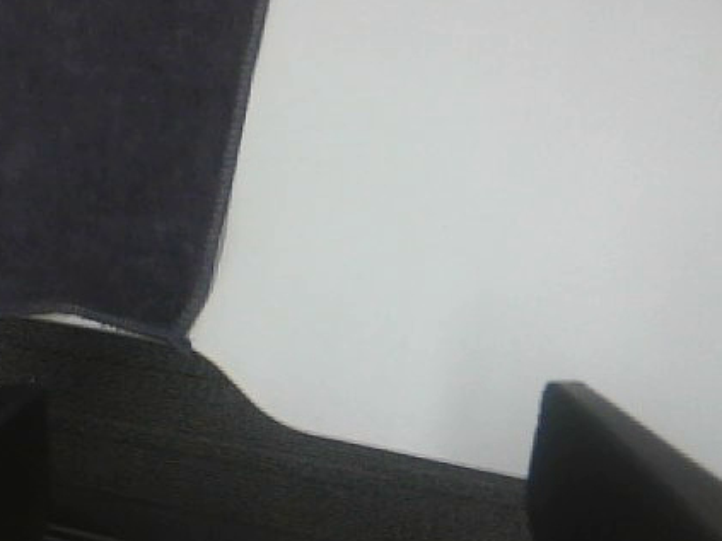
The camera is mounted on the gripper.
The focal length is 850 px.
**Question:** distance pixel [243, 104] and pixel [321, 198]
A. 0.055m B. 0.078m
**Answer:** A

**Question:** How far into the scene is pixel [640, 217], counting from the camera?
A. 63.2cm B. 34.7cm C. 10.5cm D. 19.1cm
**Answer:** B

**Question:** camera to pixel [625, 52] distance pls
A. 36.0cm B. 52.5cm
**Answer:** A

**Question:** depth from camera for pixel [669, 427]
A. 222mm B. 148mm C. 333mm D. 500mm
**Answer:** C

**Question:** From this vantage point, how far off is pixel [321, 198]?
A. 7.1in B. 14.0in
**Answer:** B

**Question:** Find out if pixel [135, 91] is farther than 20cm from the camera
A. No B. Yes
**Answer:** B

